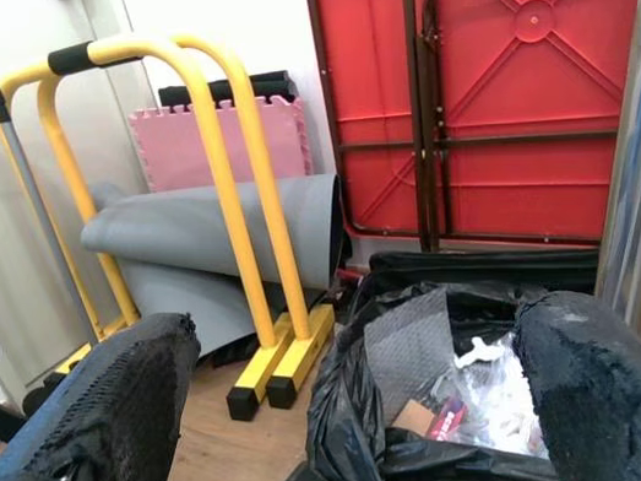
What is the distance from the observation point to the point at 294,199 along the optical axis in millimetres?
1115

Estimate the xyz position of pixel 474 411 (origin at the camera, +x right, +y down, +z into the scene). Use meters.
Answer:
(0.216, 0.240, 0.695)

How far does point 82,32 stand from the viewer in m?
1.40

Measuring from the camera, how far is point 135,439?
70 mm

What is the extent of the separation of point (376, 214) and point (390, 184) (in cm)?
8.6

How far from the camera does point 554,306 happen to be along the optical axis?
3.39 inches

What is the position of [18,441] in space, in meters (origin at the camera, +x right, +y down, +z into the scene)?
(-0.038, 0.026, 0.061)

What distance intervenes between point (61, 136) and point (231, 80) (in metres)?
0.48

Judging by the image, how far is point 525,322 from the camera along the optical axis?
9.2 cm

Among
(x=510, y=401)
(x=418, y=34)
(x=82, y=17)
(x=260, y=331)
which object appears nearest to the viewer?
(x=510, y=401)

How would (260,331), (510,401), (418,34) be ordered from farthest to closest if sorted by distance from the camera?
(260,331) > (418,34) > (510,401)

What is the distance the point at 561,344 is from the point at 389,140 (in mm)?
1076

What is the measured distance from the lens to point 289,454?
3.042 feet

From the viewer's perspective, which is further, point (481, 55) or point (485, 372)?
point (481, 55)

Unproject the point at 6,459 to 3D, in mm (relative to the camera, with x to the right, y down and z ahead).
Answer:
(-39, 27, 59)

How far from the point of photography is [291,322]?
1.24m

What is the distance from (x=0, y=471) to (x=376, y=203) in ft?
3.82

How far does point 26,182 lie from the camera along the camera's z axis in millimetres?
950

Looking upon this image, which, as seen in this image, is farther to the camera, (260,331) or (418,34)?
(260,331)

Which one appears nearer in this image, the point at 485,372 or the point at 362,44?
the point at 485,372

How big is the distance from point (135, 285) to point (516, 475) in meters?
0.95

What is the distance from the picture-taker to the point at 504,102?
38.76 inches
